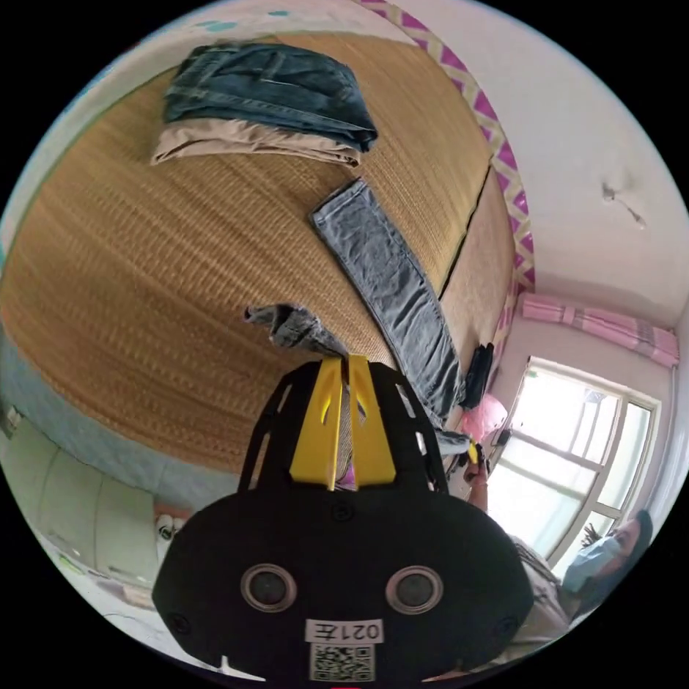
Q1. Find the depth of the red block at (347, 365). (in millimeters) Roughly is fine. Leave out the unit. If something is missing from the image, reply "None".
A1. None

Q2. Tell me the distance from the camera to the gray jeans at (393, 288). (in millimeters) Roughly is fine. Leave out the unit. If something is missing from the image, reply "None".
A2. 490

Q3. Work out how far the surface at (420, 333) is from the camera's viewpoint. (in millimeters) Roughly is fine. Leave out the unit.
A3. 599

